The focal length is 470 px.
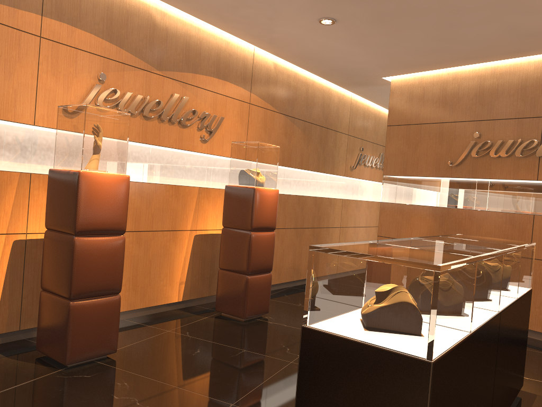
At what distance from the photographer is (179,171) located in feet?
17.4

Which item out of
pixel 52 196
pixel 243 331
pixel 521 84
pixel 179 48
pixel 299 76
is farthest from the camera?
pixel 299 76

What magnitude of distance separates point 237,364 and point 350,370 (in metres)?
2.10

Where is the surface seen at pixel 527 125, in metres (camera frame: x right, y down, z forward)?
(3.08, -0.93, 5.62)

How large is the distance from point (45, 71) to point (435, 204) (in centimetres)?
498

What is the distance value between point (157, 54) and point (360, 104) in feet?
15.5

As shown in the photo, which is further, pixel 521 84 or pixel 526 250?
pixel 521 84

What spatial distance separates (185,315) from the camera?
5.27 meters

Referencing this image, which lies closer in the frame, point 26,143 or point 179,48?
point 26,143

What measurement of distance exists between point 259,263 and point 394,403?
11.3 ft

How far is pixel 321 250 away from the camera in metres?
2.13

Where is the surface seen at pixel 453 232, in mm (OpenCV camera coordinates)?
(2428, 383, 6232)

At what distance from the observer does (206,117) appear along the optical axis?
5521 millimetres

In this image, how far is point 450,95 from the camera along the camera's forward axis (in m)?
6.35

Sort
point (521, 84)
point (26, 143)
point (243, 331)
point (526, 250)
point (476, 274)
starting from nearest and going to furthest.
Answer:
point (476, 274), point (526, 250), point (26, 143), point (243, 331), point (521, 84)

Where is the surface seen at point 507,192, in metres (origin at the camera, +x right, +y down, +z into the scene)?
(2.90, -0.13, 5.76)

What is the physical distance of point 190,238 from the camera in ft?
18.1

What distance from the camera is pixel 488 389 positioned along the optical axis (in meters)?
2.70

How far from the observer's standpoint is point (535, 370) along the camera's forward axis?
4400 mm

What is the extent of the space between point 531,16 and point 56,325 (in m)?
4.98

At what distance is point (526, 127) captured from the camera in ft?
18.5

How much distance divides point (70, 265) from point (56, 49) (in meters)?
1.92

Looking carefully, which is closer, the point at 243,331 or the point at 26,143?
the point at 26,143
